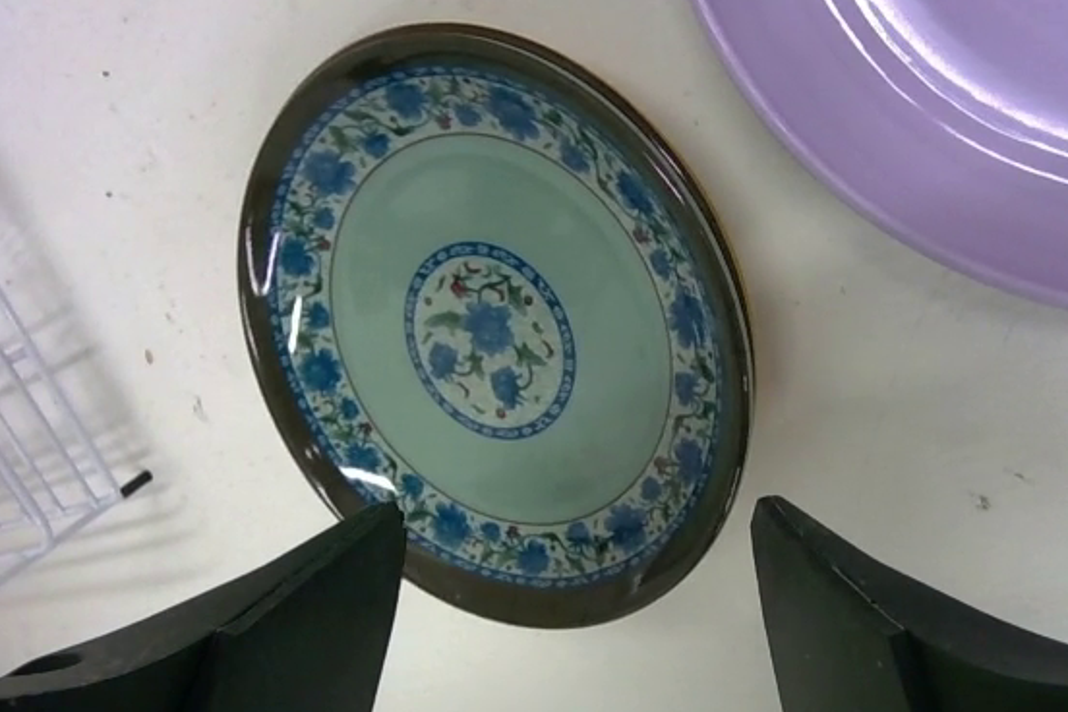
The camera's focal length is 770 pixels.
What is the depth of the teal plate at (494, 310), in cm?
18.4
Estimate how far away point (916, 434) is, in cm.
17.8
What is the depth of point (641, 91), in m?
0.17
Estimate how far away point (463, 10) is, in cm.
18.4
